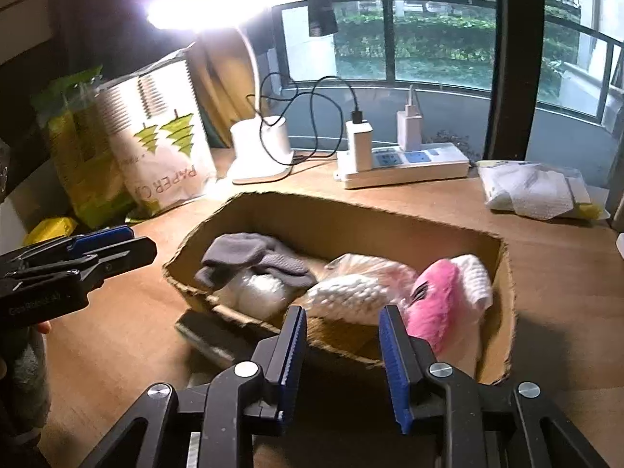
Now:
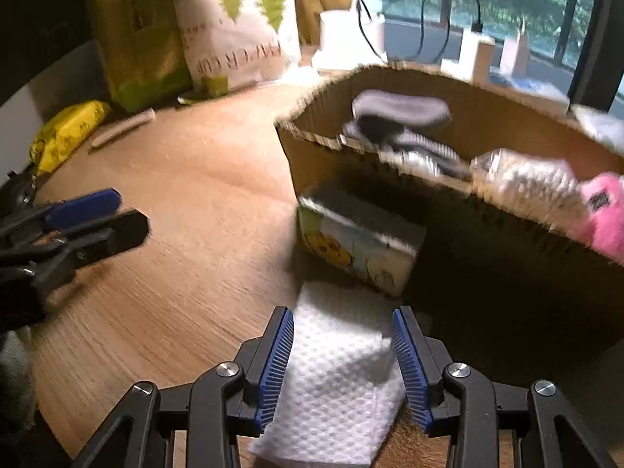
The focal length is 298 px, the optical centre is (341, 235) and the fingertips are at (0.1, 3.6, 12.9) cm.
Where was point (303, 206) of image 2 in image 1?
[177, 328]
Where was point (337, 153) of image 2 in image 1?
[190, 295]
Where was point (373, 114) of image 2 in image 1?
[211, 261]
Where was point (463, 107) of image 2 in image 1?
[315, 219]
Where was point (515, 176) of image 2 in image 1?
[318, 292]
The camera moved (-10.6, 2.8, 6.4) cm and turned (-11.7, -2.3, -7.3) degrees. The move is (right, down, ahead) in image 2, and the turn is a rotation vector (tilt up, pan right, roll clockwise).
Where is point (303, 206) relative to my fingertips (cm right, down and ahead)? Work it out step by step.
Same point in image 1: (177, 328)
Lens distortion: too large to triangulate
Estimated depth ≈ 14.9 cm
Right of the camera = (x - centre x) × depth / focal length = (303 - 341) × 14.9 / 298 = -1.9 cm
Down from the camera = (y - centre y) × depth / focal length = (206 - 235) × 14.9 / 298 = -1.5 cm
From the fingertips = (right, down, depth) - fingertips = (-1.9, -1.5, 14.9) - (0.1, 3.6, 12.9) = (-2.0, -5.1, 2.0) cm
Between the fingers? no
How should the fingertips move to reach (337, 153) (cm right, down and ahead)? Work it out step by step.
Same point in image 1: (190, 295)
Lens distortion: too large to triangulate
Estimated depth ≈ 14.3 cm
Right of the camera ≈ -0.2 cm
Down from the camera ≈ -4.1 cm
From the fingertips = (right, down, depth) - fingertips = (-0.2, -4.1, 14.3) - (0.1, 3.6, 12.9) = (-0.3, -7.7, 1.4) cm
Between the fingers? no
